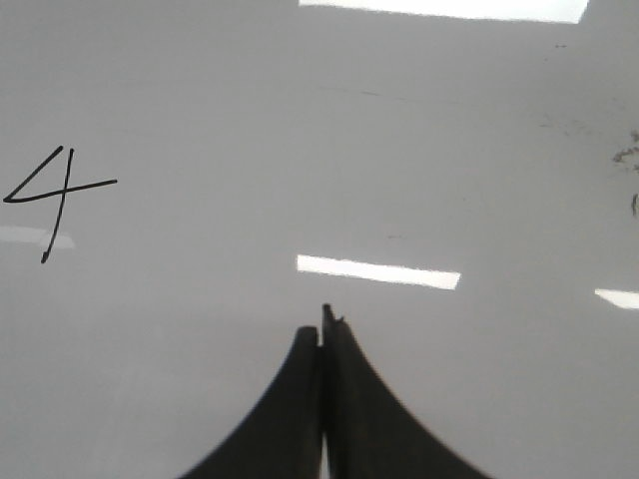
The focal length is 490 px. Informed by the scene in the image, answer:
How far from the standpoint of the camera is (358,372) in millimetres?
89

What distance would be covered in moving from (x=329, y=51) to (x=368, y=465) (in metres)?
0.330

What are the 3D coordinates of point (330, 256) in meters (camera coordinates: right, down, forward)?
(0.010, 0.019, 0.331)

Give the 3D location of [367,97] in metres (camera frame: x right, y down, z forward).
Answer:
(0.036, -0.092, 0.347)

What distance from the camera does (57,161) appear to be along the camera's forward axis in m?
0.344

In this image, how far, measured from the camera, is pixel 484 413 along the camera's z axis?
12.41 inches

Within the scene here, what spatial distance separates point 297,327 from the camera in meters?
0.325

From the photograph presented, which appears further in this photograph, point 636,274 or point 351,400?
point 636,274

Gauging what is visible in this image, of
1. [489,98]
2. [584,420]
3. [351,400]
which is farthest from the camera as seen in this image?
[489,98]

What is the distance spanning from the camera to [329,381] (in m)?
0.088

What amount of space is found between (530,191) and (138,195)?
268mm

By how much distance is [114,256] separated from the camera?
33.3 cm

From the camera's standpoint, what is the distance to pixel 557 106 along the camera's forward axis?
1.130 ft

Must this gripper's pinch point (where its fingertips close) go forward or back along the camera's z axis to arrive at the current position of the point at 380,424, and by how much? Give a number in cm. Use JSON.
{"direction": "back", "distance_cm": 4.4}

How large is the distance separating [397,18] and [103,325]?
294 millimetres

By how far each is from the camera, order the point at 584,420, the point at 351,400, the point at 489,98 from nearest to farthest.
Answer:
1. the point at 351,400
2. the point at 584,420
3. the point at 489,98

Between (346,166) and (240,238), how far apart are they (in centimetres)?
8.9

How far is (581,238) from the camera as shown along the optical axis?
331mm

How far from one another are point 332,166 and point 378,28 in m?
0.106

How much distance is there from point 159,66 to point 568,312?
12.85 inches

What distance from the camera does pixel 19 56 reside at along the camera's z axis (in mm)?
355

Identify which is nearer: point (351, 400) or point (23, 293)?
point (351, 400)

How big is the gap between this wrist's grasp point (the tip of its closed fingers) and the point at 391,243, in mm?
222

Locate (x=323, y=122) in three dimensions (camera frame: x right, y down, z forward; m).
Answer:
(0.005, -0.074, 0.345)

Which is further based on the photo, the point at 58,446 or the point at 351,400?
the point at 58,446

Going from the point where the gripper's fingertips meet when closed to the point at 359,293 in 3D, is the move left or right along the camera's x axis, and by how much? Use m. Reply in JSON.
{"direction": "right", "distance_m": 0.026}

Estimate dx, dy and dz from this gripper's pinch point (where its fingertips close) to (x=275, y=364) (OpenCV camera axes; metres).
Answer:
(-0.030, 0.057, 0.205)
